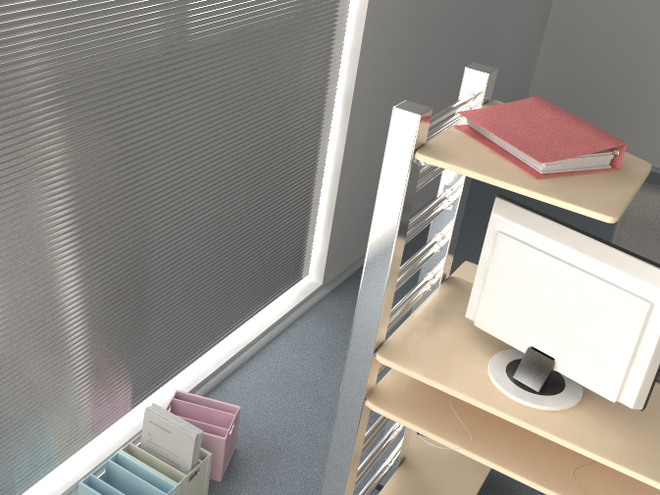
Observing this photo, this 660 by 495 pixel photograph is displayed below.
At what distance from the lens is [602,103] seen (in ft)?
20.8

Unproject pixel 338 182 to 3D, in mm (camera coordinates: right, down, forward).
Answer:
(39, -296, 3968)

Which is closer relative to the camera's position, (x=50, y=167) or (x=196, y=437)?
(x=50, y=167)

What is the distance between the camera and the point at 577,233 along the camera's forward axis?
219 centimetres

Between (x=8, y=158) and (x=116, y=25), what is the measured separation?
19.1 inches

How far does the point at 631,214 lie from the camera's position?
326 cm

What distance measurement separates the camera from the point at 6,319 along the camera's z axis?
2397 millimetres

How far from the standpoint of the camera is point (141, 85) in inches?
100

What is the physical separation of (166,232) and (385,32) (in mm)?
1497

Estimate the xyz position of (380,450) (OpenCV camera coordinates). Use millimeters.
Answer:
(160, 658, 2880)

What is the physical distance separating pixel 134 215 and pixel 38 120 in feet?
1.97

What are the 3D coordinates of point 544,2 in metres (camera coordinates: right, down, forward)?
(1.49, -1.70, 6.06)

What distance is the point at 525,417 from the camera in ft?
7.22

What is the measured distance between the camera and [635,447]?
2.16 m

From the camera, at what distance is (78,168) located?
8.00 feet

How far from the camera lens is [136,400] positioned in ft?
10.5

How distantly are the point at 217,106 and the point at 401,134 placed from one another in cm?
109

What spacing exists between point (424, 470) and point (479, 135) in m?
1.37

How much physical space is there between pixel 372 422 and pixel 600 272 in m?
1.55

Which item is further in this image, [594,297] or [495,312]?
[495,312]

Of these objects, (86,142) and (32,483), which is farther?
(32,483)

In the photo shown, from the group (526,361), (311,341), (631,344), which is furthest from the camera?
(311,341)

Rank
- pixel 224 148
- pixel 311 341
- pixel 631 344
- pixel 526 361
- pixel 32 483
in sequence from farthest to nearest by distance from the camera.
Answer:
pixel 311 341, pixel 224 148, pixel 32 483, pixel 526 361, pixel 631 344
